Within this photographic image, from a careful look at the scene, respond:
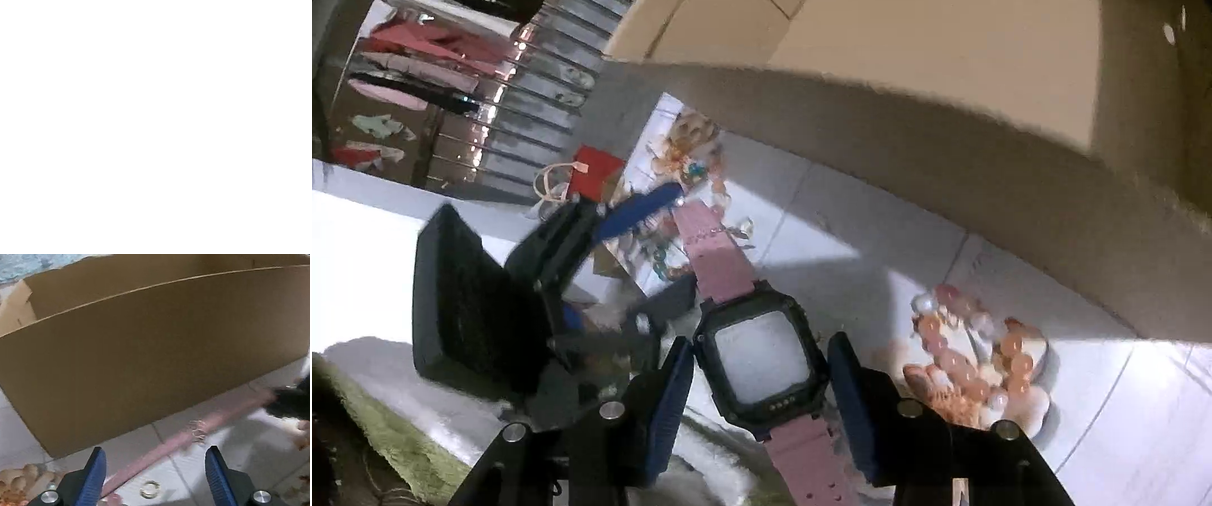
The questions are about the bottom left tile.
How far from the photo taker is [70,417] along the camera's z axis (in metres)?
0.162

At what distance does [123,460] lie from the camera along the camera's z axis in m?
0.172

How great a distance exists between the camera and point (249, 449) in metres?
0.163

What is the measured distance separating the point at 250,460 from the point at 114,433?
0.109m

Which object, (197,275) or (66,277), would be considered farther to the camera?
(197,275)

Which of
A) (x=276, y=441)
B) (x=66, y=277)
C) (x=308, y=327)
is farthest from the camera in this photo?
(x=66, y=277)

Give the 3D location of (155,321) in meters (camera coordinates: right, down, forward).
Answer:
(0.000, -0.036, 0.144)

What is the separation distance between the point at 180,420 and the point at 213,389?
0.041 meters

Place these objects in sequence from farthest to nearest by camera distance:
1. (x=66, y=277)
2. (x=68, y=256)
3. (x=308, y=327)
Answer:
(x=68, y=256) → (x=66, y=277) → (x=308, y=327)

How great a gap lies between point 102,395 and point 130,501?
76mm

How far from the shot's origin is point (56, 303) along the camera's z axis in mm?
308

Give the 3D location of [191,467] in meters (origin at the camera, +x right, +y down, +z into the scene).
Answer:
(0.026, 0.063, 0.160)

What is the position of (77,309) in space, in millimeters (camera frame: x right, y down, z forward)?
(-43, -40, 123)

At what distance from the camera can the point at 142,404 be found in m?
0.181

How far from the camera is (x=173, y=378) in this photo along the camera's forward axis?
178mm

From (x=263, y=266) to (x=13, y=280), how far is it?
2.134 m

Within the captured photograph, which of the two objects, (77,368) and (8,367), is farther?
(77,368)

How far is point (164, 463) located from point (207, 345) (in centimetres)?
9.2

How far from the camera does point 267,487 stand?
5.41 inches

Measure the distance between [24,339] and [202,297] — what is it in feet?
0.367

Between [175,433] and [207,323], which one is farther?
[175,433]

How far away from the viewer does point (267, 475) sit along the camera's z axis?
0.475 ft

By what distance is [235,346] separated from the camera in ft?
0.600
